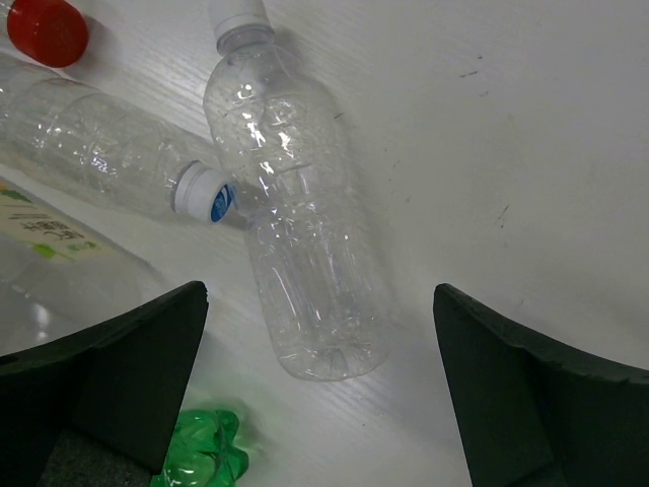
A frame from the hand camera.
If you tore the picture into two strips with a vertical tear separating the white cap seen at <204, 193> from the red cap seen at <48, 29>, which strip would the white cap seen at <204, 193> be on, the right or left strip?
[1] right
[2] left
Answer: [1]
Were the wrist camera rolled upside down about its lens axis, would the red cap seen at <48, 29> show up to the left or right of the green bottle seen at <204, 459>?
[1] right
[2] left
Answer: [1]
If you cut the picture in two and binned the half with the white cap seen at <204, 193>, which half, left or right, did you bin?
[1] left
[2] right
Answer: [1]
